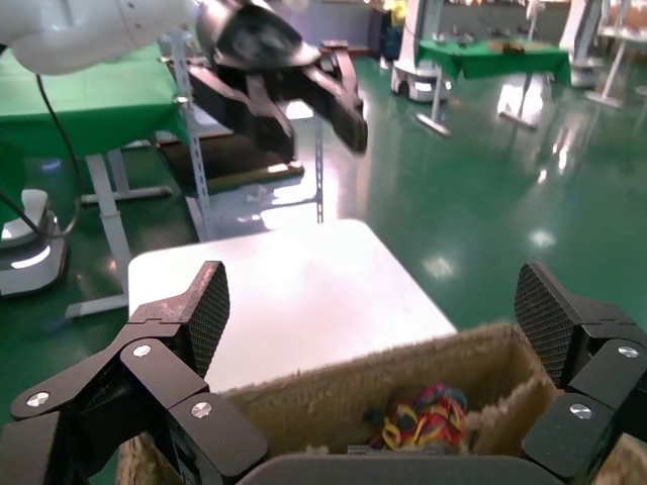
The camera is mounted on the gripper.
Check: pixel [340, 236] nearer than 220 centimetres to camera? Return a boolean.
True
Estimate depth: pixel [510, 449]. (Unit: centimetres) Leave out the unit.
46.4
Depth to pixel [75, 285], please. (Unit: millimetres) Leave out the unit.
1949
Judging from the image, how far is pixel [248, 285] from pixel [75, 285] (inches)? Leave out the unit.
53.0
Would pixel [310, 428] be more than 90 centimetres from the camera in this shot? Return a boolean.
False
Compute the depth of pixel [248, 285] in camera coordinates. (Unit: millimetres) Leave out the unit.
964
